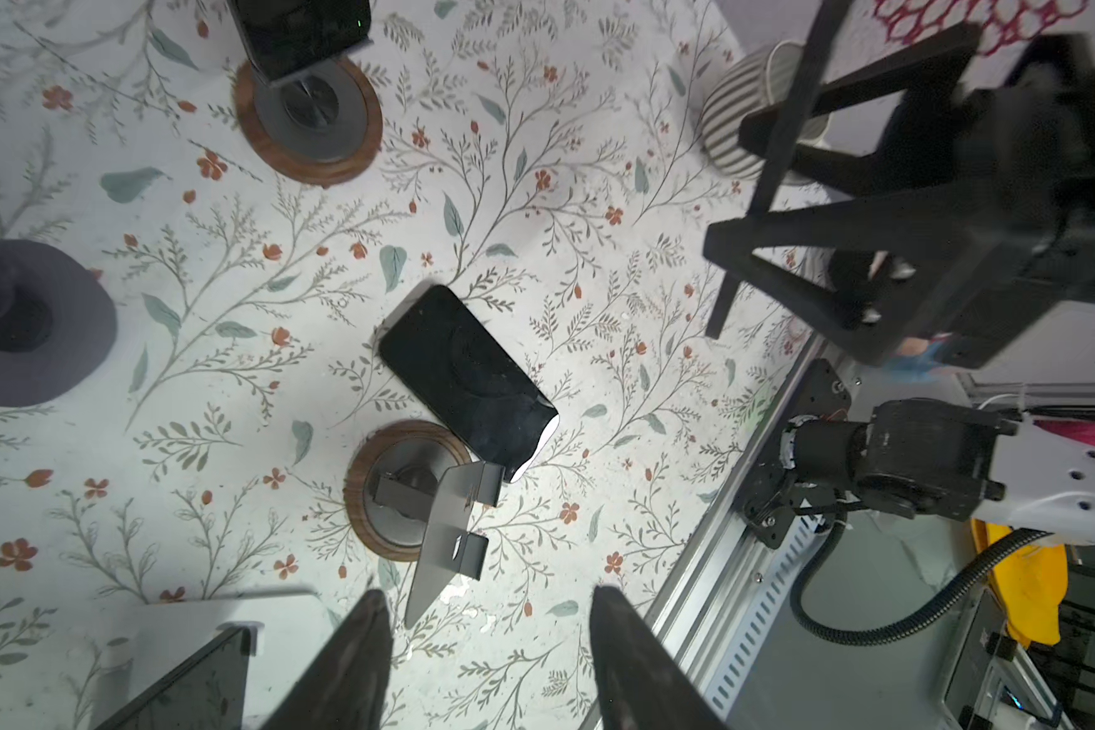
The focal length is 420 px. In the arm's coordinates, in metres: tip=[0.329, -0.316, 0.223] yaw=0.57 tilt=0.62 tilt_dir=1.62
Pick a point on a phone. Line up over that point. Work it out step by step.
Phone: pixel (438, 348)
Where the gripper would land: (390, 471)
Offset right in the image ≈ 0.034 m
Offset up in the image ≈ 0.080 m
Image right, in the arm's axes = (cos(yaw), sin(yaw)) = (cos(0.57), sin(0.57)) = (0.842, 0.540)
Image up, in the arm's axes = (-sin(yaw), cos(yaw)) = (-0.540, 0.842)
Move = offset right × image right + offset up × image up = 0.034 × (0.842, 0.540) + 0.080 × (-0.540, 0.842) = (-0.015, 0.086) m
New position = tip + move = (0.329, -0.316) + (-0.015, 0.086) = (0.314, -0.230) m
Distance to move = √((-0.015)² + 0.086²) = 0.087 m
Lined up before moving (within 0.02 m)? 0.087 ≥ 0.02, so no
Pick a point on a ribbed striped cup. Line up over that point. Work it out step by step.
Ribbed striped cup: pixel (758, 79)
Where the gripper would land: (390, 471)
Offset right in the image ≈ 0.298 m
Offset up in the image ≈ 0.301 m
Image right, in the arm's axes = (cos(yaw), sin(yaw)) = (cos(0.57), sin(0.57)) = (0.842, 0.540)
Image up, in the arm's axes = (-sin(yaw), cos(yaw)) = (-0.540, 0.842)
Move = offset right × image right + offset up × image up = 0.298 × (0.842, 0.540) + 0.301 × (-0.540, 0.842) = (0.088, 0.414) m
New position = tip + move = (0.329, -0.316) + (0.088, 0.414) = (0.417, 0.098) m
Distance to move = √(0.088² + 0.414²) = 0.423 m
Lined up before moving (within 0.02 m)? 0.423 ≥ 0.02, so no
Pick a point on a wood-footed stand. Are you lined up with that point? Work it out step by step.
Wood-footed stand: pixel (316, 173)
Where the gripper would land: (390, 471)
Offset right in the image ≈ -0.050 m
Offset up in the image ≈ 0.190 m
Image right, in the arm's axes = (cos(yaw), sin(yaw)) = (cos(0.57), sin(0.57)) = (0.842, 0.540)
Image up, in the arm's axes = (-sin(yaw), cos(yaw)) = (-0.540, 0.842)
Move = offset right × image right + offset up × image up = -0.050 × (0.842, 0.540) + 0.190 × (-0.540, 0.842) = (-0.145, 0.133) m
New position = tip + move = (0.329, -0.316) + (-0.145, 0.133) = (0.184, -0.183) m
Distance to move = √((-0.145)² + 0.133²) = 0.197 m
Lined up (within 0.02 m)? 0.197 ≥ 0.02, so no
